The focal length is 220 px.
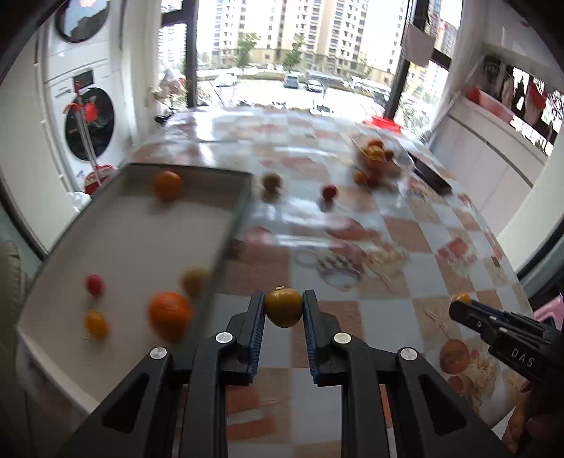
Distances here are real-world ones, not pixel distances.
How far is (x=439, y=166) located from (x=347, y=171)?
0.35 metres

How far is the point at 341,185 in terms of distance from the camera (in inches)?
12.56

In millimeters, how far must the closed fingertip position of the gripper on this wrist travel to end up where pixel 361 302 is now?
100

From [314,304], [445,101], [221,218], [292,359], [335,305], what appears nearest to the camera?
[314,304]

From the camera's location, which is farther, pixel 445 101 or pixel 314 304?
pixel 445 101

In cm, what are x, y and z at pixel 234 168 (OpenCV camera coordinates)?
(-7.7, -11.1, 31.9)

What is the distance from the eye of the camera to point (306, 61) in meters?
2.30

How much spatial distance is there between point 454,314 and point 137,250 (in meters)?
0.33

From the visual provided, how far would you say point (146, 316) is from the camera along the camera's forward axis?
0.505ft

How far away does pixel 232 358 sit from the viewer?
72mm

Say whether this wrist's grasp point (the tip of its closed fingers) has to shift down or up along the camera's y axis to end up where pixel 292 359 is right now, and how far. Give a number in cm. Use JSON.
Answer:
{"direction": "down", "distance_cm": 5.8}

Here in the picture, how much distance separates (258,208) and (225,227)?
0.166ft

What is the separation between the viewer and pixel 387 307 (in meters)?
0.19

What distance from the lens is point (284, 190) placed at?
0.962 ft

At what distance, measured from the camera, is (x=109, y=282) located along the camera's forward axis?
16.6cm

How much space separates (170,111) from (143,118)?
9.41 inches

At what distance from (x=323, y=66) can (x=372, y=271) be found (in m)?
3.31

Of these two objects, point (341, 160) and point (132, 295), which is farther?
point (341, 160)

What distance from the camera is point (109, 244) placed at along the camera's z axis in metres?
0.20

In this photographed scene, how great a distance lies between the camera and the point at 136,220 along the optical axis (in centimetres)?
22.4

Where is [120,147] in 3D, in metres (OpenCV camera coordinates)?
(-1.271, -0.730, 1.220)

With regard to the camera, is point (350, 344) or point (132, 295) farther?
point (132, 295)

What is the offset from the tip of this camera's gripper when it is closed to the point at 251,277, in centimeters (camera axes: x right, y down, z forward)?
(-3.0, -0.1, 6.8)

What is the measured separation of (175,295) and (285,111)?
1.988 ft

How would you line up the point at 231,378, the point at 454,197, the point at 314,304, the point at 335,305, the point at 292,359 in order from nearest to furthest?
the point at 231,378 < the point at 314,304 < the point at 292,359 < the point at 335,305 < the point at 454,197

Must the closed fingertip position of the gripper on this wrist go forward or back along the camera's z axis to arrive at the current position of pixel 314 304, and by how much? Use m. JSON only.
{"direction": "back", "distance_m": 0.027}

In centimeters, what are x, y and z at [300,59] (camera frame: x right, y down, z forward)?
(23.1, -256.2, 228.0)
